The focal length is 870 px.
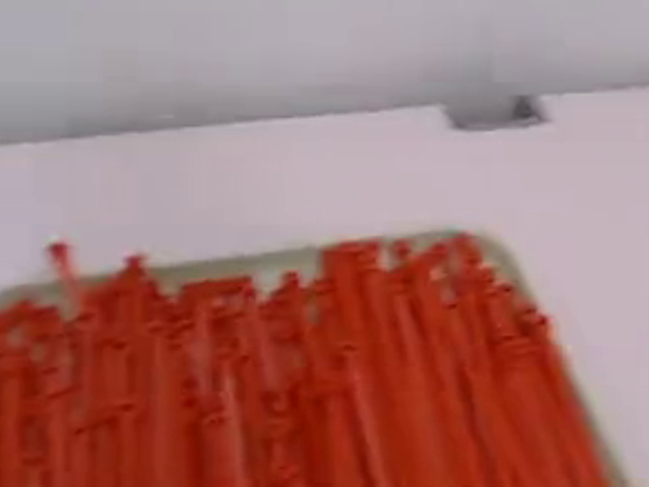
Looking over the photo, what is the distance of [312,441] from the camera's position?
1.172 feet

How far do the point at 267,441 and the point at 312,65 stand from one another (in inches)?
10.87

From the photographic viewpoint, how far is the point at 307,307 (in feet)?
1.363

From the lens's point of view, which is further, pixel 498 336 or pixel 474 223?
pixel 474 223

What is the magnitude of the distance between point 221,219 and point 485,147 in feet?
0.557

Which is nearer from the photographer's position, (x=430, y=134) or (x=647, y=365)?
(x=647, y=365)

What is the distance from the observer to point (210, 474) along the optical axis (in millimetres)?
345

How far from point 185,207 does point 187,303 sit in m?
0.081

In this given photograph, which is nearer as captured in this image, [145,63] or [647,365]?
[647,365]

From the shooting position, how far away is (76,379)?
14.83 inches

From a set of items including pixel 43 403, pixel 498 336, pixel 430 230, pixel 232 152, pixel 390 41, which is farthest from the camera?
pixel 390 41

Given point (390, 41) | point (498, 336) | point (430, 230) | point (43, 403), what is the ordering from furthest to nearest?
1. point (390, 41)
2. point (430, 230)
3. point (498, 336)
4. point (43, 403)

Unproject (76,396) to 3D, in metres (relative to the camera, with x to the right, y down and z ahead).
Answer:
(-0.100, 0.063, 0.368)

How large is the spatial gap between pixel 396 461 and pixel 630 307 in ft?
0.535

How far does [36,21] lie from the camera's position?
0.502 m

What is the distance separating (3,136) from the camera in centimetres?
54.2

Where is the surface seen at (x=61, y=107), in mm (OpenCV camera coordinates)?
(-152, -78, 539)

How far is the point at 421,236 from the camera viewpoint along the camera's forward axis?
0.458 m

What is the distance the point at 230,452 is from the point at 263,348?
0.191 feet

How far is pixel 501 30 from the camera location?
56.5cm

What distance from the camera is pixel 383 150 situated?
526 mm

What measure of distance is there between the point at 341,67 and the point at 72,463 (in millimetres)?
309

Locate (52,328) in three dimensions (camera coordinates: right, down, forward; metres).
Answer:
(-0.118, 0.038, 0.398)
